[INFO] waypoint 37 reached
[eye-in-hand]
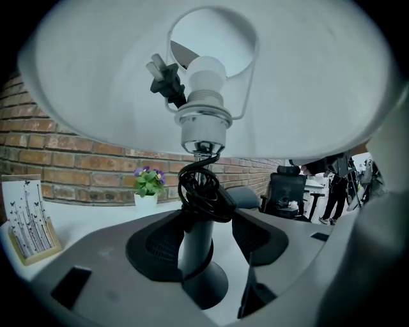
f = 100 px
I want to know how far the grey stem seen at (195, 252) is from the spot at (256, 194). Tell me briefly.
Around 114.3 centimeters, point to point.
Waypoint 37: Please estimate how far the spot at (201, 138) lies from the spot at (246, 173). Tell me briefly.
Roughly 84.3 centimeters in a straight line.
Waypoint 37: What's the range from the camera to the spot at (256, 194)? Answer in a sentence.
The spot at (256, 194) sits about 101.9 centimeters away.
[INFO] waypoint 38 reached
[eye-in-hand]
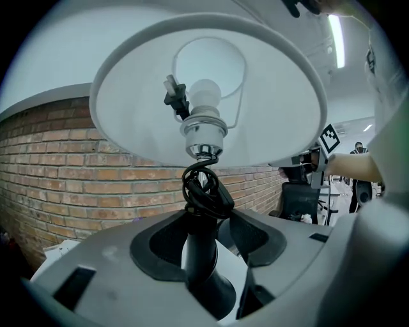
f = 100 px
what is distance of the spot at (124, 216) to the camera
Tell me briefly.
Estimated at 32.2 centimeters.
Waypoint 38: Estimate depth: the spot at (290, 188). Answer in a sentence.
The depth is 102.8 centimeters.
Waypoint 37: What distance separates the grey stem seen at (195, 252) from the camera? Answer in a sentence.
The grey stem seen at (195, 252) sits about 8.0 centimeters away.
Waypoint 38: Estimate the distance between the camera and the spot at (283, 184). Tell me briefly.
About 114.6 centimeters.
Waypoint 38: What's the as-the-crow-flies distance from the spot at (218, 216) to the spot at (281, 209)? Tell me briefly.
139.1 centimeters
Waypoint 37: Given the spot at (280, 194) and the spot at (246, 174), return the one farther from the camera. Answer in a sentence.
The spot at (280, 194) sits farther back.
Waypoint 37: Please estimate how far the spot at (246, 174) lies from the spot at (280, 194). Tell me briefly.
Close to 72.0 centimeters.
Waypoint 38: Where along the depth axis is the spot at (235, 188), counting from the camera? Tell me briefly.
About 66.6 centimeters from the camera.
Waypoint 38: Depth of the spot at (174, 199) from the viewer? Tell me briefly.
Roughly 45.0 centimeters.
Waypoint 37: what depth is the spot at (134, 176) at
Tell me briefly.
Close to 31.3 centimeters.
